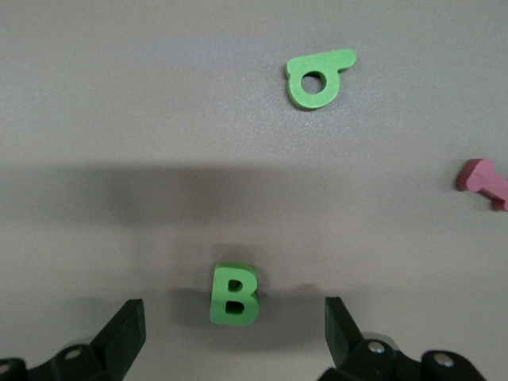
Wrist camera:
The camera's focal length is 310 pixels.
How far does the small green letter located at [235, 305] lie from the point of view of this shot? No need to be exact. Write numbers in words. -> Sixteen centimetres.
